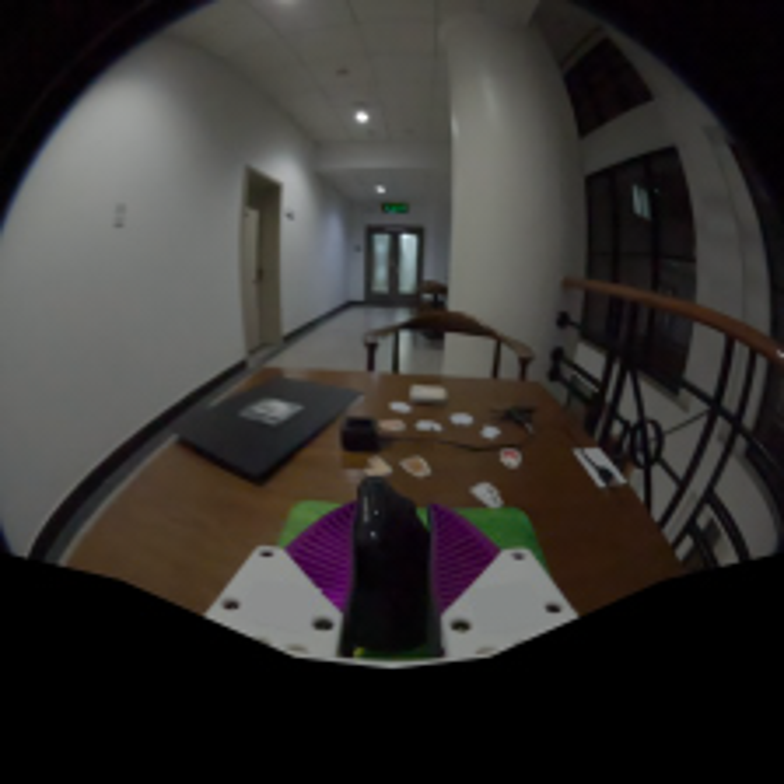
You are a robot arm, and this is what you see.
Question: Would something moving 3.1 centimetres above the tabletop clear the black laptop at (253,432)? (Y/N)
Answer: Y

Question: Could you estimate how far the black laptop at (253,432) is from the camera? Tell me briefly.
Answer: About 42.5 centimetres from the camera.

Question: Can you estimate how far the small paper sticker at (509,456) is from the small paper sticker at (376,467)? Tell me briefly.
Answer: 19.1 centimetres or so.

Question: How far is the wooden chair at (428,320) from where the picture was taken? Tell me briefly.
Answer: 130.5 centimetres.

